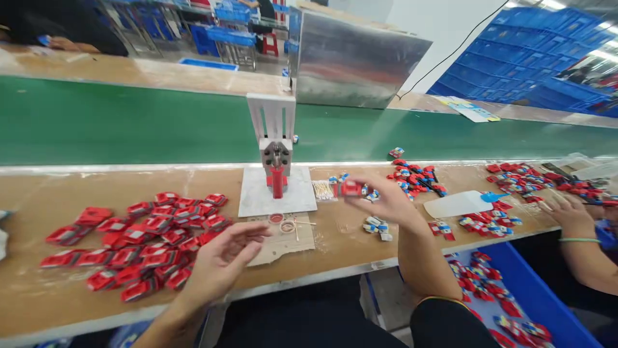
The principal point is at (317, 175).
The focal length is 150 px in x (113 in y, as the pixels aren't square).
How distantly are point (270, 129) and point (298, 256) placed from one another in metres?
0.37

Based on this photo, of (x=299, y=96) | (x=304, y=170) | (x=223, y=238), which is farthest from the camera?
(x=299, y=96)

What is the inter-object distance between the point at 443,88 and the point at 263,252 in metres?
2.35

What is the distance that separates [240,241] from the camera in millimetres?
248

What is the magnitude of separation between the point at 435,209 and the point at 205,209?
25.91 inches

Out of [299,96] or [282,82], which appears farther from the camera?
[282,82]

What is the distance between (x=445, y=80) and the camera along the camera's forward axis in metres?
1.51

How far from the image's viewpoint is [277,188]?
0.951 feet

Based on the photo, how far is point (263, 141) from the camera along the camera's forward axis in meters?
0.29

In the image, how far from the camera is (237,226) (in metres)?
0.21

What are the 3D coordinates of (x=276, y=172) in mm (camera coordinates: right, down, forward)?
(-73, -7, 271)

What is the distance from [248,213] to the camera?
1.218 feet

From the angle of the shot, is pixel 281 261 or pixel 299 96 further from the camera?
pixel 299 96

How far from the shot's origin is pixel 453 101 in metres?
1.31

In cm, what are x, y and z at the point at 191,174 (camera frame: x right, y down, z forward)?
(-36.1, 0.0, 43.3)

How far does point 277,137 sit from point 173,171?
1.217 feet

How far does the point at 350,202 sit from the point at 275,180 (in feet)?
0.47

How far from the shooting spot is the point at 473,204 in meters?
0.41

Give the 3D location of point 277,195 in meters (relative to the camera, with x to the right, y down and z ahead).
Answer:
(-0.079, 0.055, 0.299)

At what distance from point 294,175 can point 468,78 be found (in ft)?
7.05

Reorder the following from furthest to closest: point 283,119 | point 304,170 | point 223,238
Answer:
point 304,170 > point 283,119 > point 223,238

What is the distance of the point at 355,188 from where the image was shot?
0.26 metres
